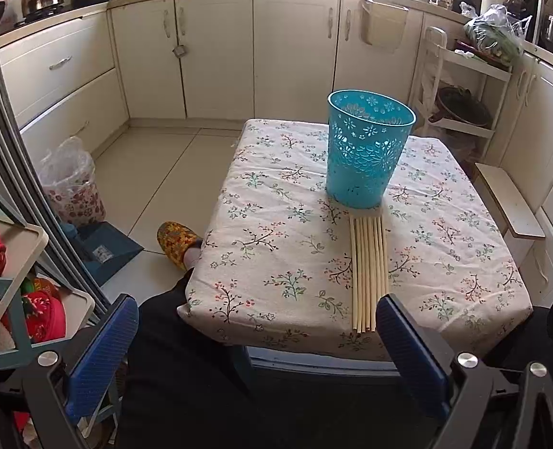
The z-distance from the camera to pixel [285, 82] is one hundred twenty-five centimetres.
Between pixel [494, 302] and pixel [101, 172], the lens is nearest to pixel [494, 302].
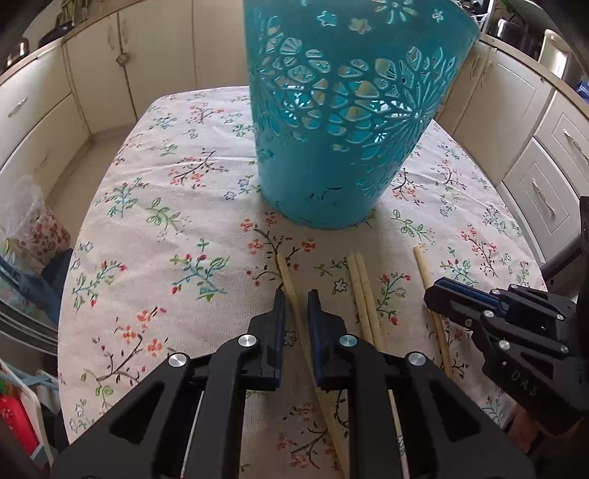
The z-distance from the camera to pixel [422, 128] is ten centimetres.
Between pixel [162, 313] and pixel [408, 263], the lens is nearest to pixel [162, 313].
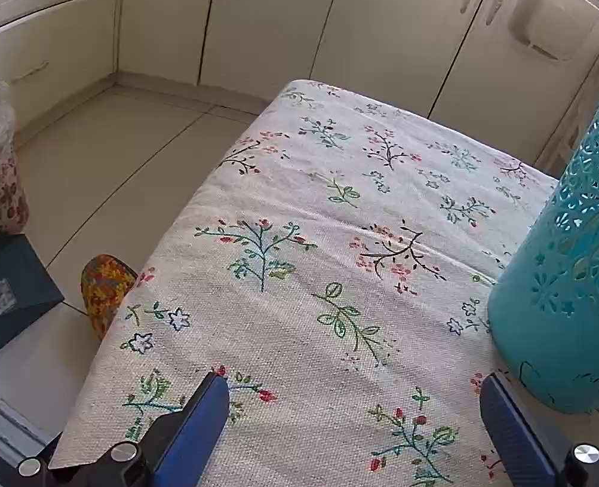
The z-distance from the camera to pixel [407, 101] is ninety-eight centimetres.
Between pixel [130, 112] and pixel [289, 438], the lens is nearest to pixel [289, 438].
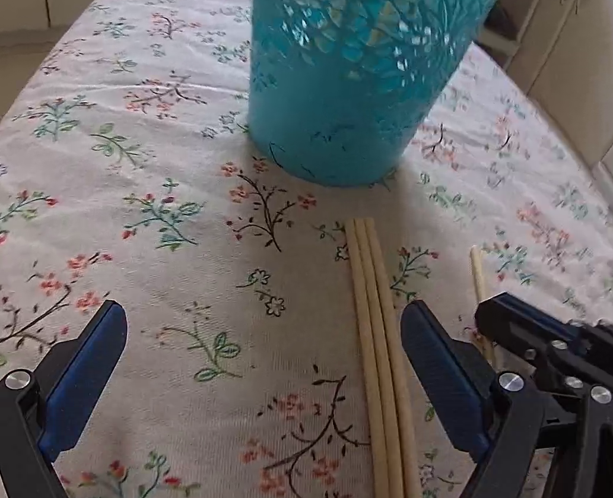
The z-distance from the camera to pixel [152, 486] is ten centimetres.
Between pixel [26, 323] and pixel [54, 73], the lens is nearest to pixel [26, 323].
